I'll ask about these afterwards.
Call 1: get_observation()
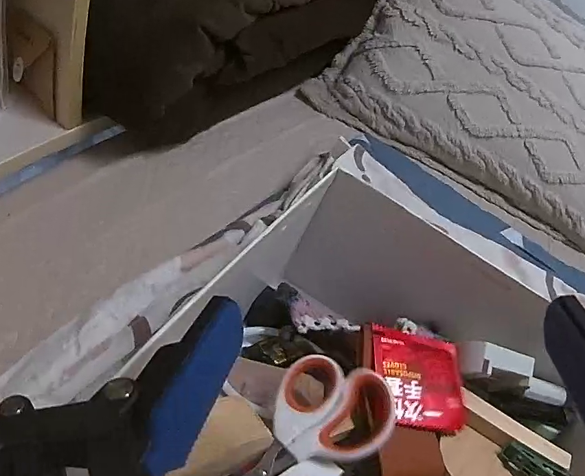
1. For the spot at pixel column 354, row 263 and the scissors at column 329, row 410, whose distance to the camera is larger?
the spot at pixel column 354, row 263
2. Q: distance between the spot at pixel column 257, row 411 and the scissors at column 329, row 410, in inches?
about 1.5in
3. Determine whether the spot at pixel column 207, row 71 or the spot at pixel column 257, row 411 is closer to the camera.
the spot at pixel column 257, row 411
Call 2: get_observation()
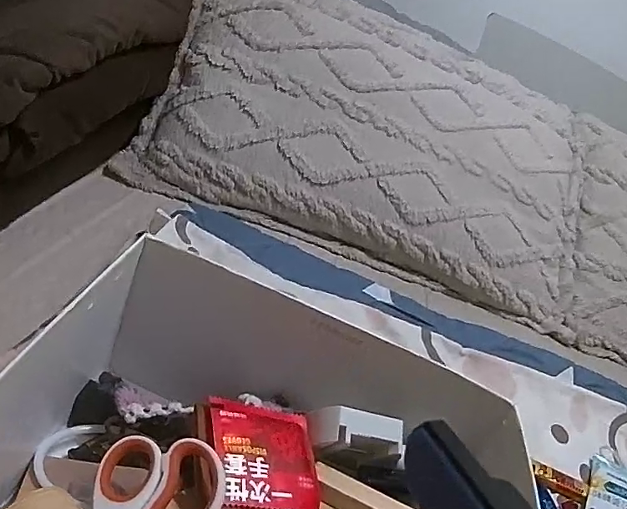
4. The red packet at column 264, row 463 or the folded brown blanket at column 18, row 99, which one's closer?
the red packet
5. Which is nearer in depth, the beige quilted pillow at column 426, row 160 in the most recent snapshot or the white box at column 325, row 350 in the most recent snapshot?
the white box
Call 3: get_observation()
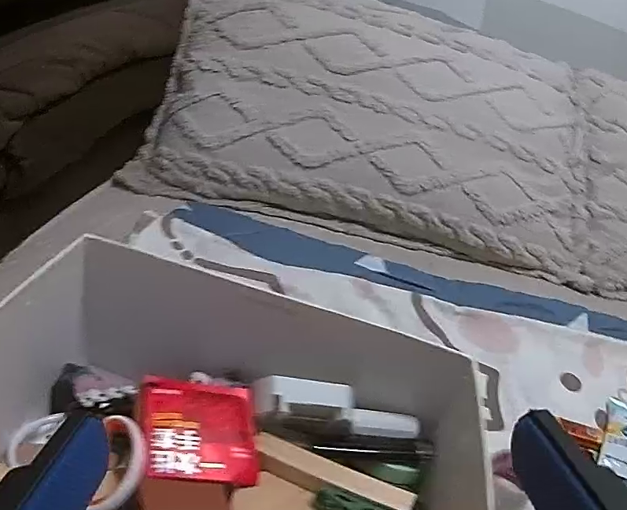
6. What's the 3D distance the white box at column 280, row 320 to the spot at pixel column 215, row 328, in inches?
about 1.7in
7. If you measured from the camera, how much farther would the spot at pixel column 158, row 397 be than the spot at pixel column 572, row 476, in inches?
about 6.8in
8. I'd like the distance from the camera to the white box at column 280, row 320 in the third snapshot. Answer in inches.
about 11.3in
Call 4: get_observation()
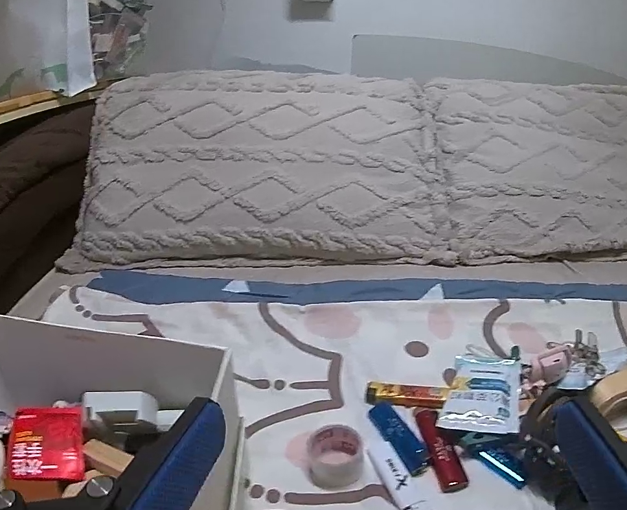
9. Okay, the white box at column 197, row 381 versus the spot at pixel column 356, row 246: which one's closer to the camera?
the white box at column 197, row 381
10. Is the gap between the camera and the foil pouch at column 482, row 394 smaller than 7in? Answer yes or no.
no
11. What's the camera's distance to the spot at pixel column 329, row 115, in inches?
about 26.2in
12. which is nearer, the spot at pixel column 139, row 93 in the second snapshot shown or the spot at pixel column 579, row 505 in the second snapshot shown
the spot at pixel column 579, row 505 in the second snapshot shown
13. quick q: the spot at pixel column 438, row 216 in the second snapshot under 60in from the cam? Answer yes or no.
yes
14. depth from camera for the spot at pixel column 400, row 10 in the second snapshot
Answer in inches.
about 42.5in
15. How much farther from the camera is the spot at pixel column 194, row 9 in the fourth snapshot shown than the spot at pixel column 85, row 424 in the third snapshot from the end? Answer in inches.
29.0in
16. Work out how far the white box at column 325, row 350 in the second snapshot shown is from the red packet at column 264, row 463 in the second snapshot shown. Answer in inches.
about 3.2in
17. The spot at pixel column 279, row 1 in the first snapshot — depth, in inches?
about 14.8in
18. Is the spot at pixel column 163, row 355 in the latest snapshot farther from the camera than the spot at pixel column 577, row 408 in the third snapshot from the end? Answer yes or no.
no
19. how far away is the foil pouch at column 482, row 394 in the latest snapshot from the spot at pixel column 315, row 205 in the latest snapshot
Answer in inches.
about 15.8in
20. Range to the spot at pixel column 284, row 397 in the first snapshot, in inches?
about 8.1in
